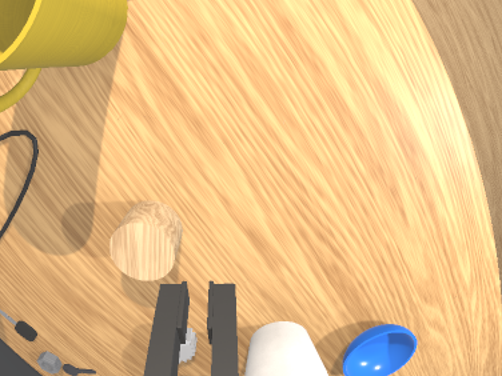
The mug near x=3, y=3 is located 20 centimeters from the end effector's fingertips.
Horizontally, the bowl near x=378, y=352 is offset from the gripper to the right.
In the wrist camera image, pointing straight at the bowl requires the gripper to move down.
To line up on the key near x=22, y=328, the camera view shows the gripper should go down.
Horizontally, the cup near x=281, y=368 is offset from the gripper to the right.
The Euclidean distance from the gripper fingertips to the cylinder is 10 centimeters.
In gripper coordinates, the offset from the fingertips to the spot at x=495, y=322 is 35 centimeters to the right, 22 centimeters down and 8 centimeters forward.
Relative to the end effector, the key near x=22, y=328 falls on the left.
